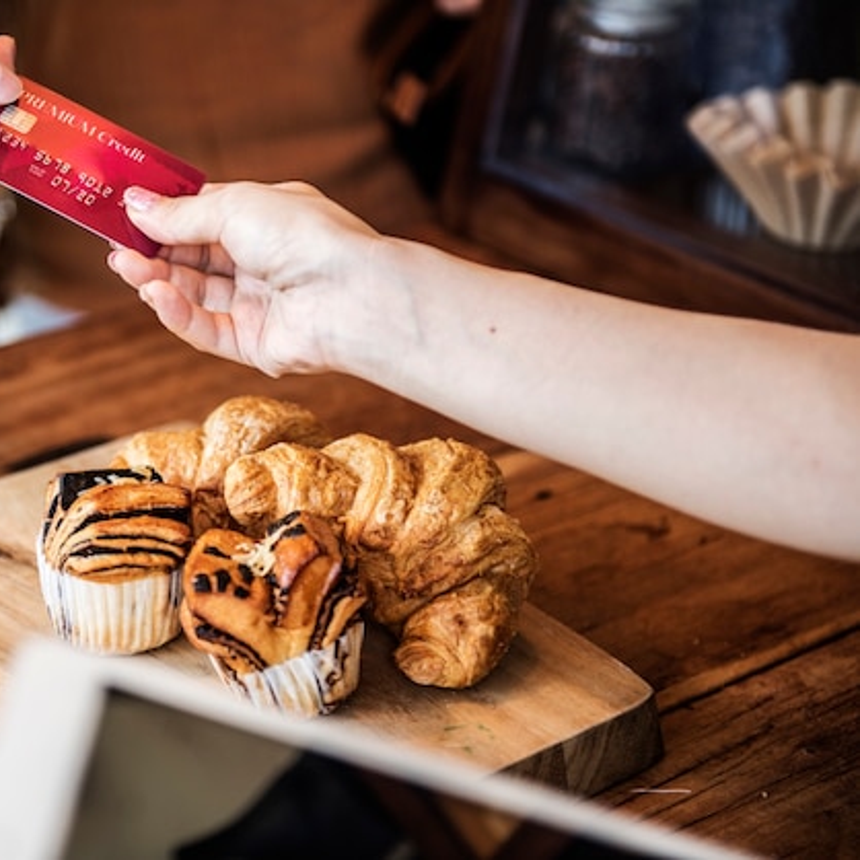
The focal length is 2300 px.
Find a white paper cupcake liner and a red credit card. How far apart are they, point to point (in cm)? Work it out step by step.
White paper cupcake liner: pixel (303, 677), depth ≈ 82.6 cm
Red credit card: pixel (75, 163), depth ≈ 90.4 cm
Offset in the image plane ≈ 21.2 cm
Depth offset = 90.4 - 82.6 = 7.8 cm
Distance = sqrt(offset in the image plane^2 + depth offset^2) = sqrt(21.2^2 + 7.8^2) = 22.6 cm
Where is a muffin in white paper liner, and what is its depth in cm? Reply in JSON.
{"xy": [114, 558], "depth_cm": 84.7}
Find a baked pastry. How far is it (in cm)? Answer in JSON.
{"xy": [410, 542], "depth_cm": 86.1}
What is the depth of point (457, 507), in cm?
86.6
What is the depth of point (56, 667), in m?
0.604
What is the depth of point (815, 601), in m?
0.961
